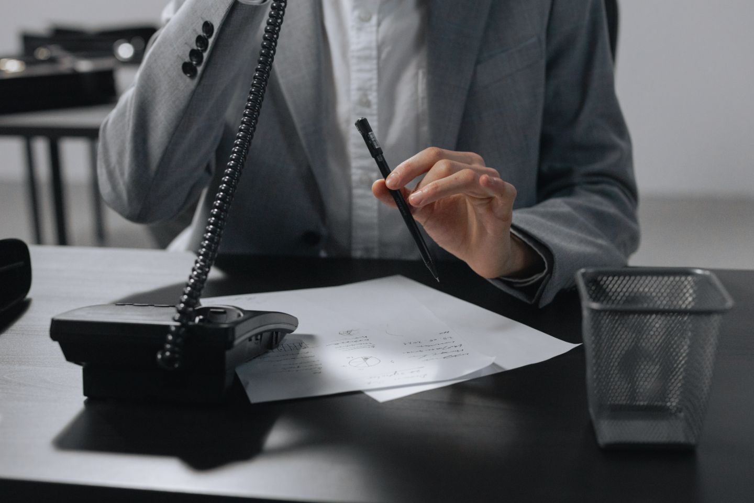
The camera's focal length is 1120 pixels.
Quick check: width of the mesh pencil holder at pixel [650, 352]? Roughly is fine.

7 cm

